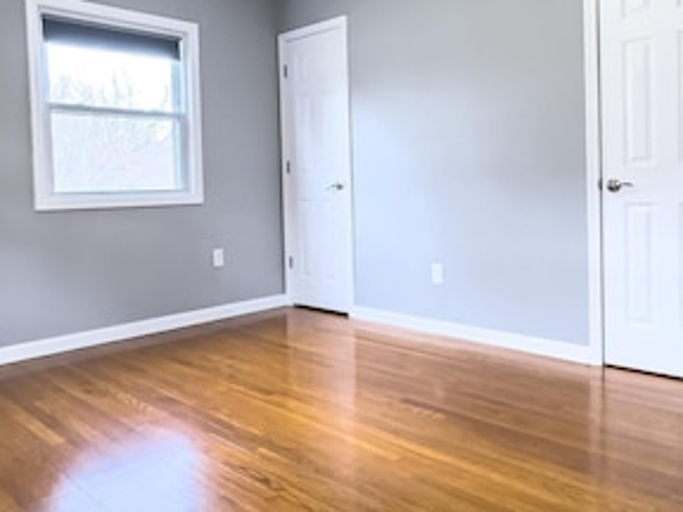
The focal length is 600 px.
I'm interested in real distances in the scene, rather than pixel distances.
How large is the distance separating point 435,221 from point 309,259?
4.16ft

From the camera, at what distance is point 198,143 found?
4.27 meters

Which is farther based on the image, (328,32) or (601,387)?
(328,32)

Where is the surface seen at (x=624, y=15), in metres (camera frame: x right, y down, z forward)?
(1.40, -1.20, 2.85)

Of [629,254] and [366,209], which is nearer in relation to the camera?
[629,254]

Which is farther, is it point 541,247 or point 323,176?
point 323,176

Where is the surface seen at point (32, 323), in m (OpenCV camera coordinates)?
(-1.80, 0.38, 3.58)

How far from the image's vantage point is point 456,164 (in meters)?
3.67

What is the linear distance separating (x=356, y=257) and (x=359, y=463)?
91.8 inches

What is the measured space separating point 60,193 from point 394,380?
2308 millimetres

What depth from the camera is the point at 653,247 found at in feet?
9.54

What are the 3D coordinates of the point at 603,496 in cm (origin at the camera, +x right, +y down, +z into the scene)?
(80, 73, 187)

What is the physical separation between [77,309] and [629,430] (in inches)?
122

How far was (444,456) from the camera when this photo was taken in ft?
7.17

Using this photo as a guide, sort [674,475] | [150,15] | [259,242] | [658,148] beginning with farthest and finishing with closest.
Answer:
[259,242] > [150,15] > [658,148] > [674,475]

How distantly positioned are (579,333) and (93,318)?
2896mm

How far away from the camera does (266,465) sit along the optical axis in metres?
2.15

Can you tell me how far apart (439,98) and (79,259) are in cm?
246

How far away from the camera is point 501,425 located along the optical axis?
7.99ft

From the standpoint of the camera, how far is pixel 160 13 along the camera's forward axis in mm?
3984

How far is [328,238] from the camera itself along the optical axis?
4.56 m

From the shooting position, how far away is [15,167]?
3.46 meters

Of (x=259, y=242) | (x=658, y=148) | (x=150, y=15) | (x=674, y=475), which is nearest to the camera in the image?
(x=674, y=475)
